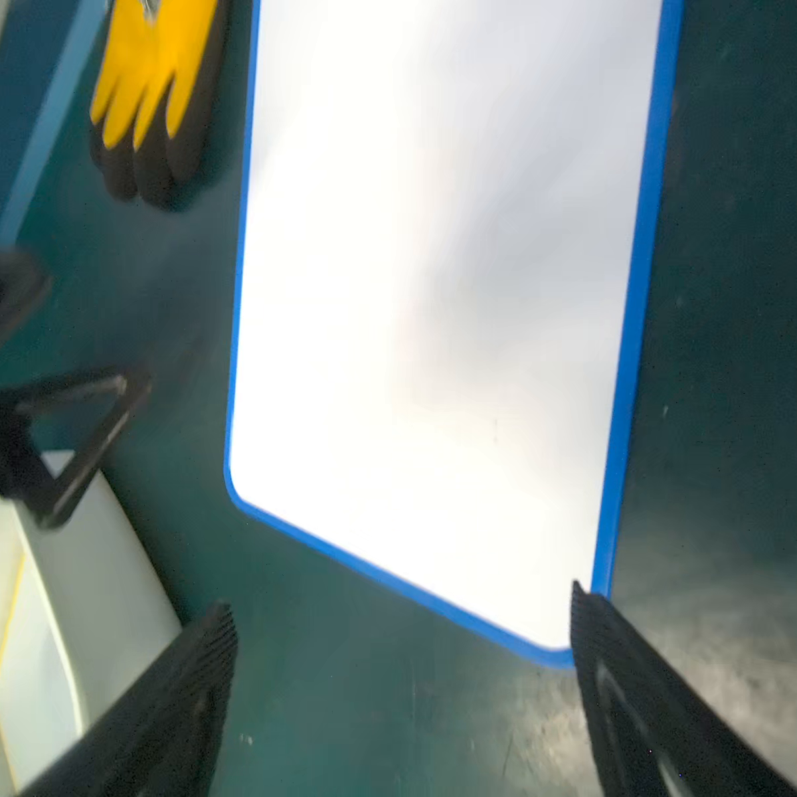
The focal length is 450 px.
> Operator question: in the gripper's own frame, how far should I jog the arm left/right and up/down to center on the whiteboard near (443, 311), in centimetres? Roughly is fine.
Right: 2 cm, up: 3 cm.
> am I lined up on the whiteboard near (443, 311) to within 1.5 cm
No.
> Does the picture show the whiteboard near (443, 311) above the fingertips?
Yes.
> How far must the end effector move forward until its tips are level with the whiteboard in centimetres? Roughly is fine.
~12 cm.
